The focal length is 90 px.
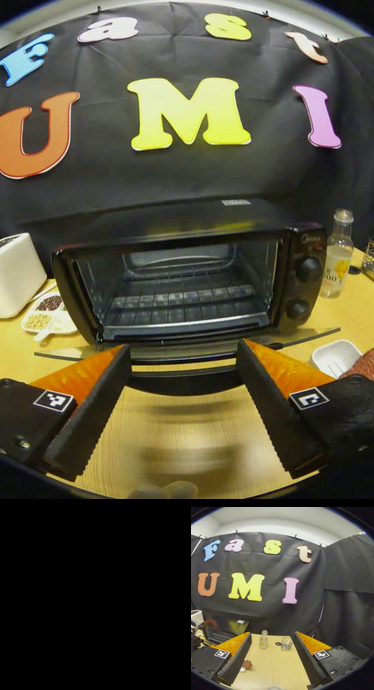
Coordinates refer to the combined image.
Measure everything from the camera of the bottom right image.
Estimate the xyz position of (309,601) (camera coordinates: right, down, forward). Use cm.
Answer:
(30.3, 3.3, 90.9)

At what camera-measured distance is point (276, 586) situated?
2.744 feet

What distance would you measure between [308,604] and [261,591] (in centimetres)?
52.6

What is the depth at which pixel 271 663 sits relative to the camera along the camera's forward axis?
0.37 metres

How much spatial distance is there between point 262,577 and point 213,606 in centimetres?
67.3

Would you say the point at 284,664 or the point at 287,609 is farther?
the point at 287,609

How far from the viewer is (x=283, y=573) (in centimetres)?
83.8

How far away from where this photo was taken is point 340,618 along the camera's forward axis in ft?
2.08

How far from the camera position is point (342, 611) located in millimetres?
635

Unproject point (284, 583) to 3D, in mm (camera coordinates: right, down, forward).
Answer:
(28, -176, 853)

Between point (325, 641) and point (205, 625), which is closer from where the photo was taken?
point (205, 625)

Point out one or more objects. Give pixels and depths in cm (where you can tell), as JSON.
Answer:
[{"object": "meat", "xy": [247, 664]}, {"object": "oven", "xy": [226, 629], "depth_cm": 40.2}]

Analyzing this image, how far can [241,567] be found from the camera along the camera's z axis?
29.37 inches

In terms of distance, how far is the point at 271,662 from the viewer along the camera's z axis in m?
0.38

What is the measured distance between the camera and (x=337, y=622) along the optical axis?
65.6cm

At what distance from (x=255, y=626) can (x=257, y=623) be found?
5.3 centimetres

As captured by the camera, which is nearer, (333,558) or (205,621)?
(205,621)

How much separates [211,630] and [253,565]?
2.613 ft
